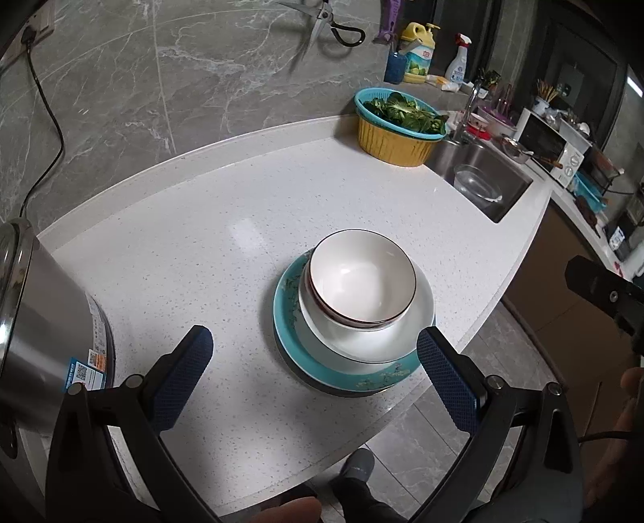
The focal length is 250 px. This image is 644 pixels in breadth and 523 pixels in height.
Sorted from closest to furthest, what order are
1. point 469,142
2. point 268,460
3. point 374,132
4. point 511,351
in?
point 268,460 → point 374,132 → point 469,142 → point 511,351

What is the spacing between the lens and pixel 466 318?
337 millimetres

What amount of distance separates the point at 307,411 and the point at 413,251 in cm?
30.5

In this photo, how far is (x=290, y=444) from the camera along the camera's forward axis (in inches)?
8.83

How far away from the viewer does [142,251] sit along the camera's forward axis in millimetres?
354

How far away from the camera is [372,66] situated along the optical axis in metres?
0.51

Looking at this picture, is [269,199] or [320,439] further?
[269,199]

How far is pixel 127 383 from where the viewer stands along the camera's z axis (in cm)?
6.1

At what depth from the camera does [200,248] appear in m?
0.37

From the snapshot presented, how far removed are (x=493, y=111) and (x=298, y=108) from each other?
47.05 inches

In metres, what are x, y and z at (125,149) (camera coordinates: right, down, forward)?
(-0.357, -0.214, 0.335)

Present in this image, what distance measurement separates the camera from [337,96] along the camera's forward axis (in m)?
0.54

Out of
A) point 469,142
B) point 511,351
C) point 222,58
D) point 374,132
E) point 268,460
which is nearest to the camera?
point 268,460

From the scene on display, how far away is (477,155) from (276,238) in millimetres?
1130

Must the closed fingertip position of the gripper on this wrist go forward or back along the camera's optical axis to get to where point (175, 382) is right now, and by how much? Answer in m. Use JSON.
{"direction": "back", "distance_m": 0.057}

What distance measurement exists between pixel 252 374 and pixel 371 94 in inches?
27.63

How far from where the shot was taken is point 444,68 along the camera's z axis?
74.1 cm

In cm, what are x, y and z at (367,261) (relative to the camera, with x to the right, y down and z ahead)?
(6.4, -0.1, 29.1)

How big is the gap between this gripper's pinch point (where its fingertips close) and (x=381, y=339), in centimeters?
12.8

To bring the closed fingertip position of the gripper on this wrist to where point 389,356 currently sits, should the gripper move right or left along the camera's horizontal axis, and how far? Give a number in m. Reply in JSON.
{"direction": "right", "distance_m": 0.075}

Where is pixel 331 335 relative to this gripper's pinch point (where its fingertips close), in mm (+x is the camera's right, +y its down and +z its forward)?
(18, 35, 100)

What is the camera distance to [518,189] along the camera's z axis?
2.789 feet

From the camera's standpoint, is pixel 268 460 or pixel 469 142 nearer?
pixel 268 460

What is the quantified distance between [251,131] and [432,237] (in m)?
0.45

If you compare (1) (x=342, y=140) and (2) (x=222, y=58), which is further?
(1) (x=342, y=140)

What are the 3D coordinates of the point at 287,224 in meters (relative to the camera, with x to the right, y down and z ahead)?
(-0.043, -0.063, 0.415)

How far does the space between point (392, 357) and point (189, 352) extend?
19.7 centimetres
